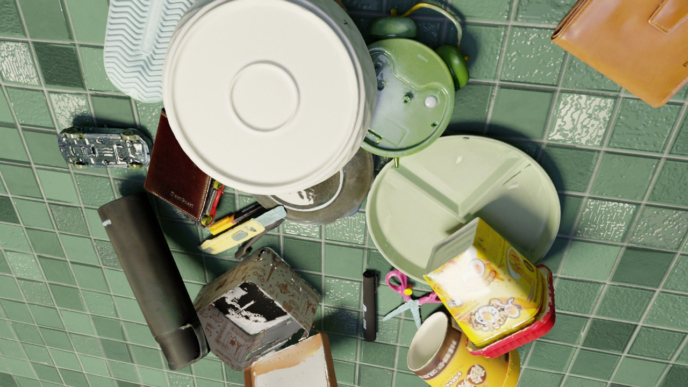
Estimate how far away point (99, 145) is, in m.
0.64
